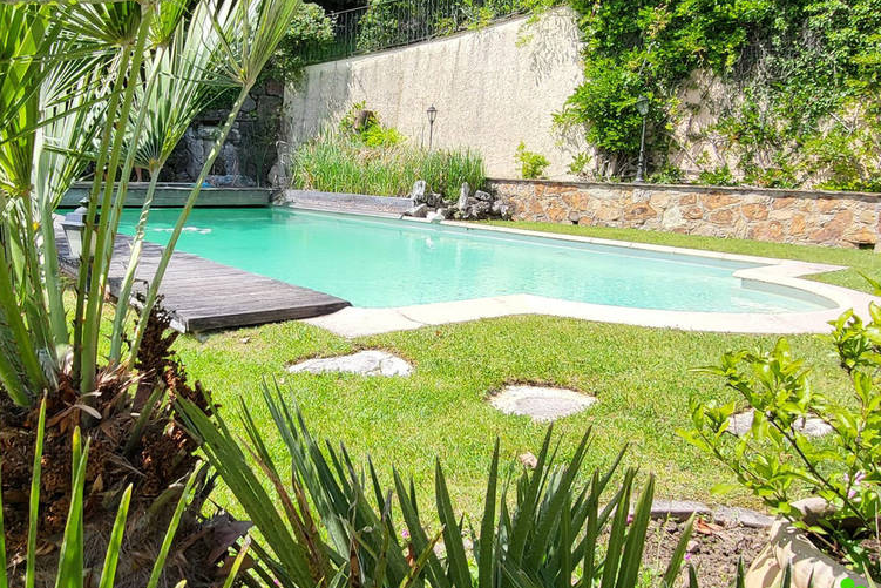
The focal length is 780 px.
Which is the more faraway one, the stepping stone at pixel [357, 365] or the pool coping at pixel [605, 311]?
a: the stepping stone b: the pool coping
b: the pool coping
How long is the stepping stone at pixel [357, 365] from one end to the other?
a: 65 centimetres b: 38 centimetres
a: 65 centimetres
